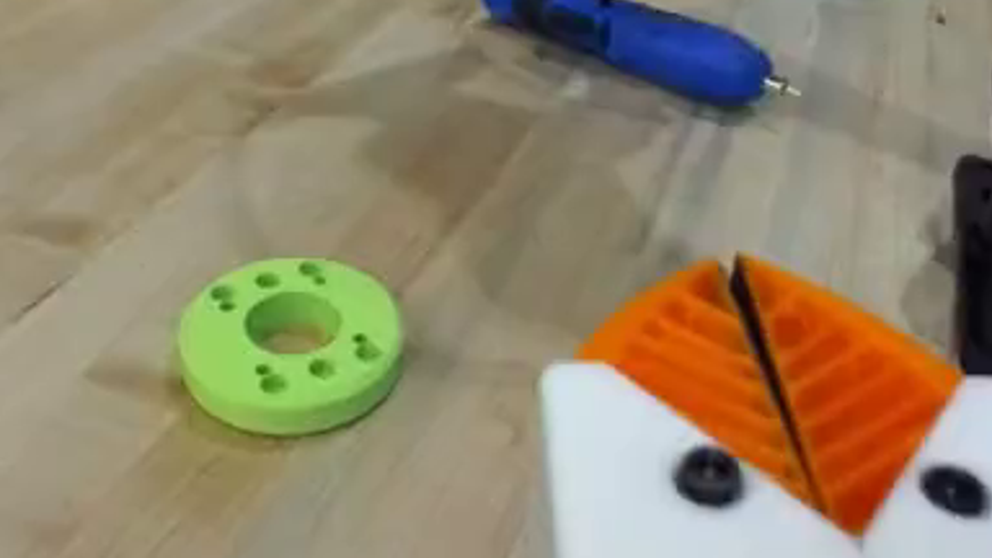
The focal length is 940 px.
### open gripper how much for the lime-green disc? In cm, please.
Approximately 8.4 centimeters.

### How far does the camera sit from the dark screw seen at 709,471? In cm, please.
Approximately 11.2 centimeters.

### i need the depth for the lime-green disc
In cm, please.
Approximately 39.5 centimeters.

